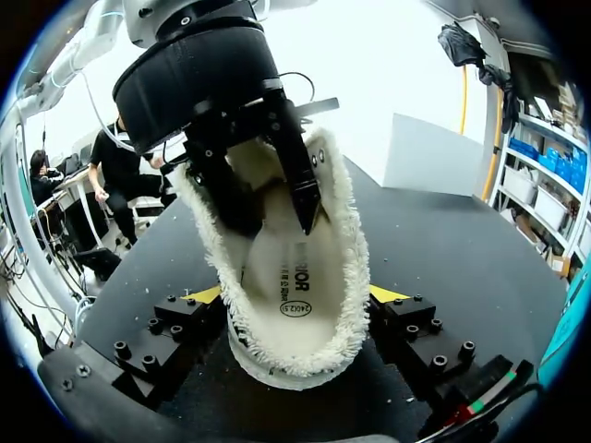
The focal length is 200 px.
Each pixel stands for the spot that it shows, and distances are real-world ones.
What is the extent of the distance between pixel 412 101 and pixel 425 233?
139.3 centimetres

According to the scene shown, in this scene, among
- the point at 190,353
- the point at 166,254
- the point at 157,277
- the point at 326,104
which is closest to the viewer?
the point at 190,353

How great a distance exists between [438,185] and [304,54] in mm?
1391

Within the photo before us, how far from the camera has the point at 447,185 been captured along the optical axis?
33.0 centimetres

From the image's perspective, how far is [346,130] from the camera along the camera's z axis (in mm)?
514

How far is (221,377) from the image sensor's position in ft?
0.248

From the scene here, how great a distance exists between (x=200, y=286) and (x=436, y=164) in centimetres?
43.0

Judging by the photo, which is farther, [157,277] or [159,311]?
[157,277]

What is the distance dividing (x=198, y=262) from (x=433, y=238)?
26.1cm

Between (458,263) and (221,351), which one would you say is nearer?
(221,351)

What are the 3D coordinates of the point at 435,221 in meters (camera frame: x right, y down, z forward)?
(0.203, 0.005, 0.230)

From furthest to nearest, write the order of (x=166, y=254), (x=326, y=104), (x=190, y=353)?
(x=166, y=254), (x=326, y=104), (x=190, y=353)

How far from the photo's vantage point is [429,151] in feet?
0.966

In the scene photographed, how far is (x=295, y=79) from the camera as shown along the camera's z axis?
3.857ft

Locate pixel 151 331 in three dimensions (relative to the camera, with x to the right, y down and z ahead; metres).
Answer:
(-0.058, 0.046, 0.053)

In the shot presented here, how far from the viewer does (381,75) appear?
950 millimetres

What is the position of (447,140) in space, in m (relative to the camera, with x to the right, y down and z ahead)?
(0.304, -0.156, 0.278)

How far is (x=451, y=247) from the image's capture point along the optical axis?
0.178 m

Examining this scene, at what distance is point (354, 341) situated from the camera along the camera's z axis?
6.3 cm

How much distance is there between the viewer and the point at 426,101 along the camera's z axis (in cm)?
102.7

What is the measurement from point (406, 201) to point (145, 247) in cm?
37.3

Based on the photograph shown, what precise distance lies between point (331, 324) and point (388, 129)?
0.323 meters

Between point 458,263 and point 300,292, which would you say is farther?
point 458,263
